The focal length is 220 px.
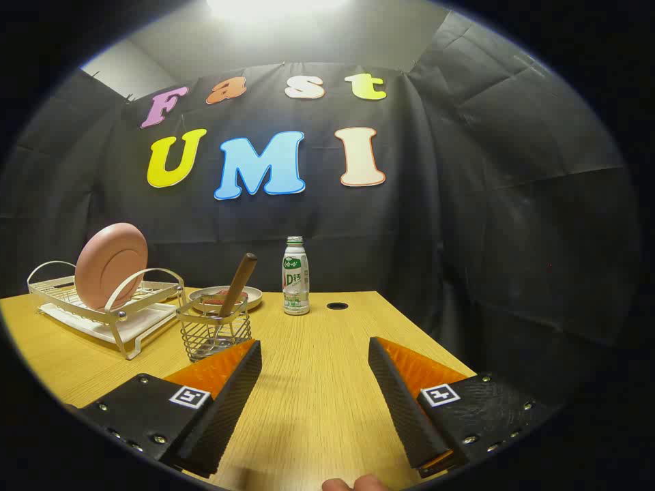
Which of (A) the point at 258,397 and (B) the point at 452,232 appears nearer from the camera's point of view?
(A) the point at 258,397

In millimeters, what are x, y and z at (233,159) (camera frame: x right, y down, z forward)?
(-368, -398, 774)

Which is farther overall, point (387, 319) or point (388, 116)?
point (388, 116)

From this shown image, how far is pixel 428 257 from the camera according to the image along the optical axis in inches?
30.43

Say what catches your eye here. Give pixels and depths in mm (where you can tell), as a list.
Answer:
- dish rack (104, 314)
- pink plate (110, 266)
- shallow dish (252, 294)
- small wire basket (214, 333)
- small white bottle (295, 275): 486 mm
- tabletop (312, 382): 210 mm

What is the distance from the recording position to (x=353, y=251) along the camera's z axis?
769 mm

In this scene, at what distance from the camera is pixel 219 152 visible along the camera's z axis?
77.4 cm

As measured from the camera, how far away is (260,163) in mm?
774

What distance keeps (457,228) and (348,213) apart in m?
0.390

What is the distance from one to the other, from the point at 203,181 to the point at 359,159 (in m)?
0.618

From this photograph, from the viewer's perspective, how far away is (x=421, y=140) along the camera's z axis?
0.756 m

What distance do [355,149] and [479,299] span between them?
29.22 inches

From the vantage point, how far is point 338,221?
771 mm

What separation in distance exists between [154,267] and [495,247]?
1.242m

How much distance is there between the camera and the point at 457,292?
0.681 m

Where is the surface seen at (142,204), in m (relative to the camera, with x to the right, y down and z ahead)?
(-0.821, -0.226, 0.733)

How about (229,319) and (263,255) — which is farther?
(263,255)

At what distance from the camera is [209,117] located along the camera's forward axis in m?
0.780
